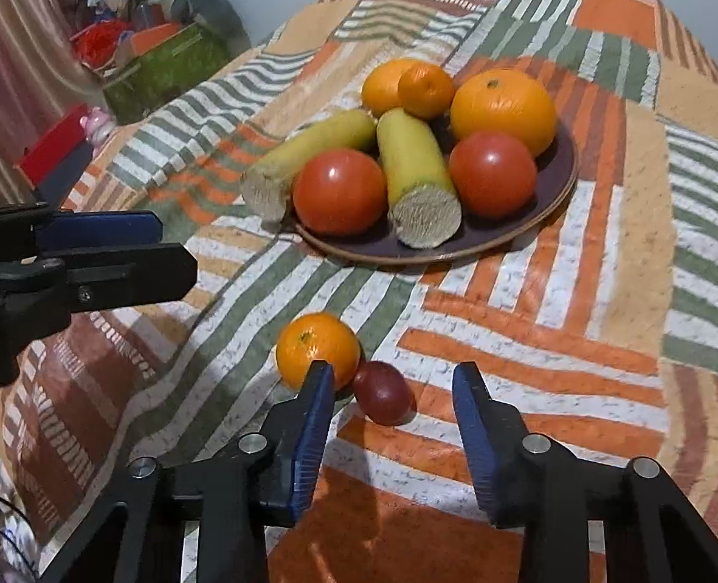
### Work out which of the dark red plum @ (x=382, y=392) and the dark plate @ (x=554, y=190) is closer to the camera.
the dark red plum

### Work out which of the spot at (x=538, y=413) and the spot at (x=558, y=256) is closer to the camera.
the spot at (x=538, y=413)

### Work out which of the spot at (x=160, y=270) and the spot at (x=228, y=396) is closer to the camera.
the spot at (x=160, y=270)

